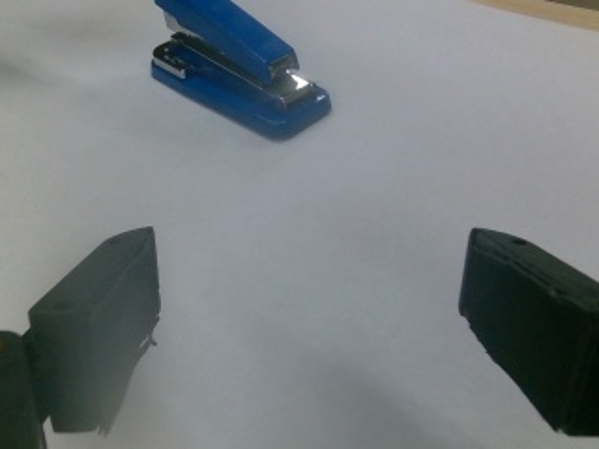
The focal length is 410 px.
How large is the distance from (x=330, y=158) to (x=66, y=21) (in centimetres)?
30.7

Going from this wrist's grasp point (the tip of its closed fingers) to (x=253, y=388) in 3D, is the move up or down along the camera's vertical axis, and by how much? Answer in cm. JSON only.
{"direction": "down", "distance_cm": 4.9}

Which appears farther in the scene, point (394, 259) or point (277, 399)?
point (394, 259)

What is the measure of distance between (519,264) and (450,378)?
73 mm

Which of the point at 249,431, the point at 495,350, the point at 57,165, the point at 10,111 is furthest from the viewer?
the point at 10,111

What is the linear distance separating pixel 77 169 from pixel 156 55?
0.106 meters

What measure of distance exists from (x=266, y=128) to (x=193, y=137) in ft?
0.142

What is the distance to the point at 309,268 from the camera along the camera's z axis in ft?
0.560

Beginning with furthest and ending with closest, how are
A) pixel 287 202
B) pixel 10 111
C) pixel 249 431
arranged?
pixel 10 111 > pixel 287 202 > pixel 249 431

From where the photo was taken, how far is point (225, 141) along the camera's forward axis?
9.10 inches

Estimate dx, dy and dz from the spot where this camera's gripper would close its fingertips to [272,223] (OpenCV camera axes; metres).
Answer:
(-0.014, -0.007, 0.075)

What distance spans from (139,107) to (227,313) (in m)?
0.166

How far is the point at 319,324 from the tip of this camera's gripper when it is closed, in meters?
0.052

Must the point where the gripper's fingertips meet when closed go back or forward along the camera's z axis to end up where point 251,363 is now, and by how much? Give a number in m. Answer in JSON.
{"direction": "forward", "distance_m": 0.030}

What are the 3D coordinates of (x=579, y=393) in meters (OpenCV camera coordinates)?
(0.046, 0.028, 0.070)

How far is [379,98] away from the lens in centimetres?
25.9

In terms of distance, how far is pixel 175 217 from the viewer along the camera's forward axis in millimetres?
191

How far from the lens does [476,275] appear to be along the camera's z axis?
0.094 metres

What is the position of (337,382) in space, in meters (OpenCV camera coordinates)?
(0.013, 0.054, 0.139)

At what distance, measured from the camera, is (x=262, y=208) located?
7.65 inches

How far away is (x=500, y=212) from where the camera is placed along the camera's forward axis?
192 millimetres

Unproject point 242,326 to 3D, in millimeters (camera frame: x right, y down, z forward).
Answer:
(-22, 39, 153)

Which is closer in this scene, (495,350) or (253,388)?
(495,350)

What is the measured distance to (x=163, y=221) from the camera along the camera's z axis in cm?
18.9

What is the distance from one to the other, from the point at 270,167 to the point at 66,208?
105 millimetres

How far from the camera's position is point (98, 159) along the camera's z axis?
0.221 m
